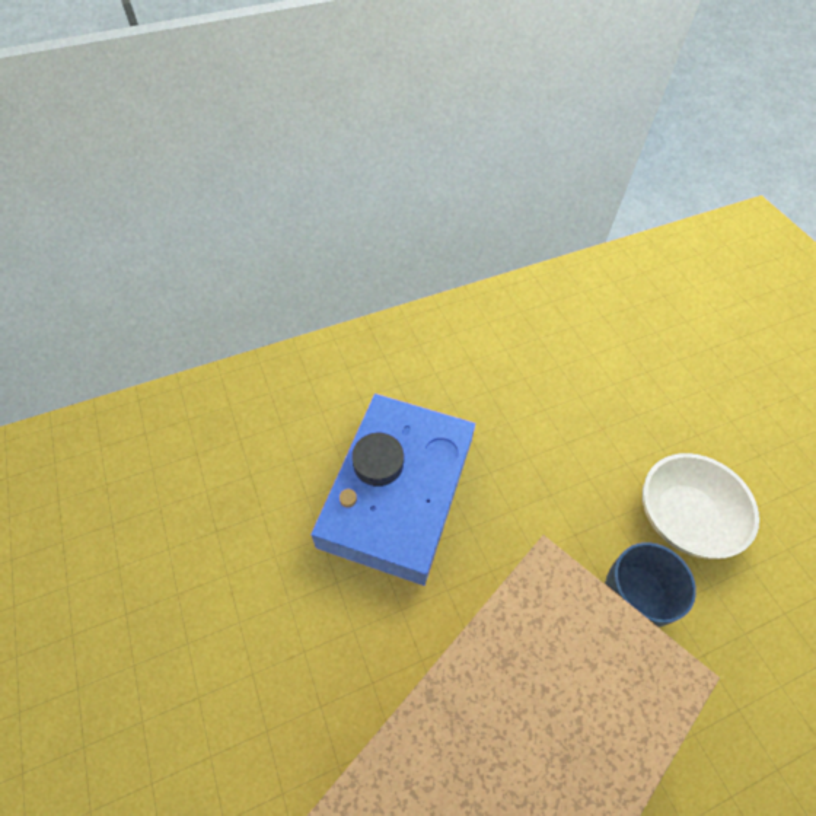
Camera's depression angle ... 58 deg
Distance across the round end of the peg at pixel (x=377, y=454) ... 51 mm
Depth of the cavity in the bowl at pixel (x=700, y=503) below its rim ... 26 mm
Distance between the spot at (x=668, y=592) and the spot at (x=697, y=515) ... 94 mm
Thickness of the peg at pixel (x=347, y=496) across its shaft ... 16 mm
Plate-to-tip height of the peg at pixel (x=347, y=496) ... 8 mm
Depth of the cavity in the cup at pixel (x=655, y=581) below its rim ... 47 mm
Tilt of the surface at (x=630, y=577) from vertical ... 90 deg
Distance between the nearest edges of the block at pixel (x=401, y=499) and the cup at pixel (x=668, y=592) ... 156 mm
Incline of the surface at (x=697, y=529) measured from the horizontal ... 0 deg
